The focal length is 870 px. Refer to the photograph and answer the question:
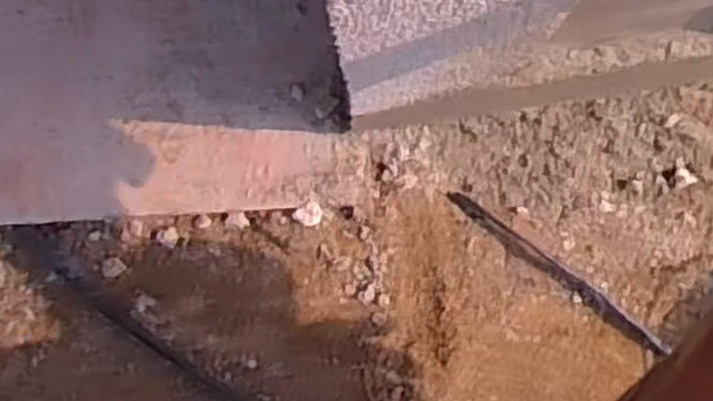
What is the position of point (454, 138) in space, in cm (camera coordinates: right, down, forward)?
(7.2, -4.6, 64.8)

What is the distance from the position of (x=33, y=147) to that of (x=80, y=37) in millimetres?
88

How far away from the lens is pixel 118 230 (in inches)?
25.95

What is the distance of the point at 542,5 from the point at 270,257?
37.7 centimetres

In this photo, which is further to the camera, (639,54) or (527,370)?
(527,370)

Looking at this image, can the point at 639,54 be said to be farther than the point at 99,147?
No

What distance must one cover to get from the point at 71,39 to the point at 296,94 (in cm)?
17.3

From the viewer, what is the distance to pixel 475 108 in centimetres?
64.3

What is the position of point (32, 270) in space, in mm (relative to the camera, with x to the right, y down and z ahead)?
(-248, 54, 666)

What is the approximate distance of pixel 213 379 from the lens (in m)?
0.647

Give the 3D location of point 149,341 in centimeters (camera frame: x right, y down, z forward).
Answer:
(-15.5, 10.5, 65.0)

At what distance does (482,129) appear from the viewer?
2.127 ft

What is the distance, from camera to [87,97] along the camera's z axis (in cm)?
64.4

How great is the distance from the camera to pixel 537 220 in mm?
663

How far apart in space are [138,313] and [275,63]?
213mm

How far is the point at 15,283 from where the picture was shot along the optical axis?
2.188 feet

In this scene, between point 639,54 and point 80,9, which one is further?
point 80,9

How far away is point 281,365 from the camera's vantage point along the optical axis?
0.648 meters

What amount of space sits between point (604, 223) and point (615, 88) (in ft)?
0.335

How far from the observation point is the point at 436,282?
25.90 inches

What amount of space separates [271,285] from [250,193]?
72 mm
